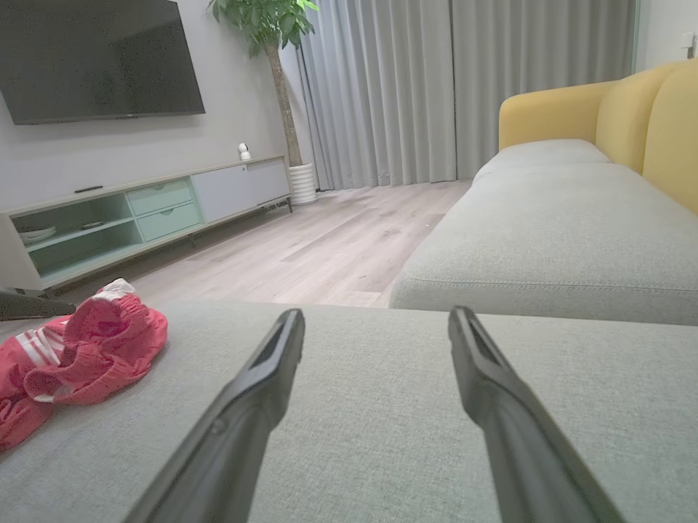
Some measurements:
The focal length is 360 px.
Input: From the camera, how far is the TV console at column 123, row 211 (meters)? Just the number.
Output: 2.04
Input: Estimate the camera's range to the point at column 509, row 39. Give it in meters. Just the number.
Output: 3.08
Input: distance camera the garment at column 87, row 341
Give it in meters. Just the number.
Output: 0.37
